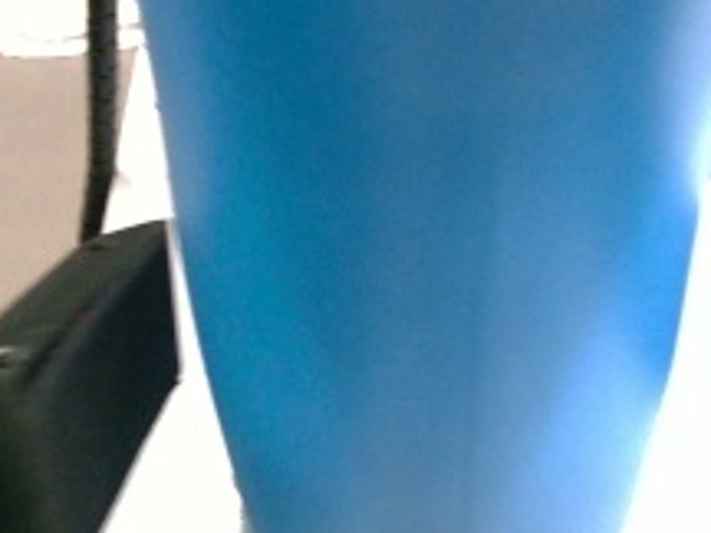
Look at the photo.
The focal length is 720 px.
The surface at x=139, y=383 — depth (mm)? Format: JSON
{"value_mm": 81}

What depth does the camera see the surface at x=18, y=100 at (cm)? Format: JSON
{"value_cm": 152.4}

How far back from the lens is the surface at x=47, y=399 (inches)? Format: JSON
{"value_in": 2.4}

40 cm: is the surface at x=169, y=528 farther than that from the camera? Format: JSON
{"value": false}

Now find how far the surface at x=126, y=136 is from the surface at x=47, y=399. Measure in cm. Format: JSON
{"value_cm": 29.4}

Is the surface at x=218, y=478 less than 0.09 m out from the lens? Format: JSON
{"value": false}

